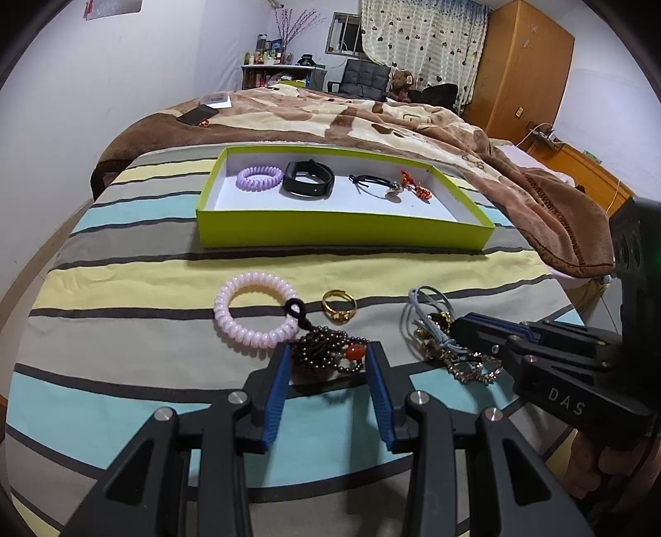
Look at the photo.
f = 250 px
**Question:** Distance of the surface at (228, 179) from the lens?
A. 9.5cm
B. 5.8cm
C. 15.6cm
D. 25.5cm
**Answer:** D. 25.5cm

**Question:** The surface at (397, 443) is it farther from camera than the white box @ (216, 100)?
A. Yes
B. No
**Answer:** B. No

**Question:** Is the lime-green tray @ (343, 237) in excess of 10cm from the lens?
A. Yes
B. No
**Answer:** A. Yes

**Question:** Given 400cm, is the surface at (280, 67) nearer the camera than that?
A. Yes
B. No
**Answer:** A. Yes

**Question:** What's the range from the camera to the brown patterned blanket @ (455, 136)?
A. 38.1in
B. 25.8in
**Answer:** A. 38.1in

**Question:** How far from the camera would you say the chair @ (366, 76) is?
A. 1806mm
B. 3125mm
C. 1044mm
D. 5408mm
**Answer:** A. 1806mm

